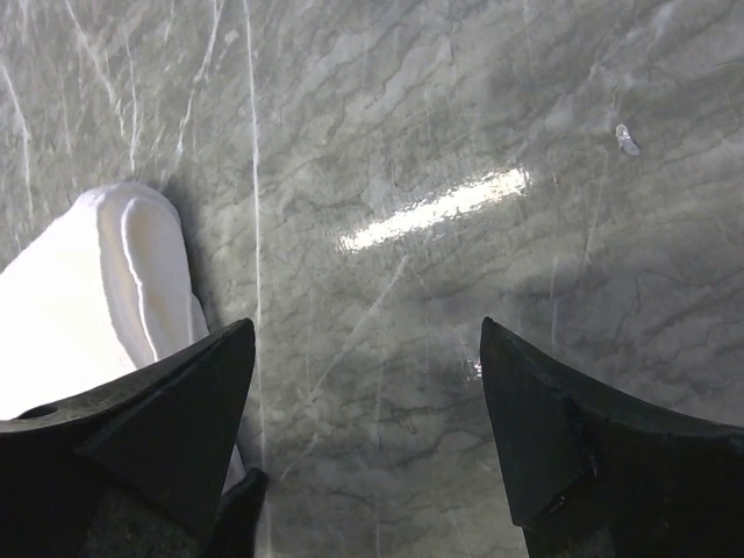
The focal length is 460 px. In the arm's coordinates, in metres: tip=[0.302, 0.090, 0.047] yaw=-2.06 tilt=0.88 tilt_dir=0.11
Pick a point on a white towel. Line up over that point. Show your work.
White towel: pixel (112, 252)
Where the gripper would land: (422, 308)
Error right in the image ≈ -0.157 m
Error up in the image ≈ 0.015 m
Image right, in the arm's axes = (cos(yaw), sin(yaw)) = (cos(-2.06), sin(-2.06)) = (-0.470, -0.883)
Image up, in the arm's axes = (-sin(yaw), cos(yaw)) = (0.883, -0.470)
Move = error right × image right + error up × image up = -0.157 × (-0.470, -0.883) + 0.015 × (0.883, -0.470) = (0.087, 0.132) m
Goal = tip + move = (0.302, 0.090) + (0.087, 0.132) = (0.389, 0.222) m
Distance to move = √(0.087² + 0.132²) = 0.158 m
Lined up before moving (within 0.02 m)? 0.158 ≥ 0.02, so no
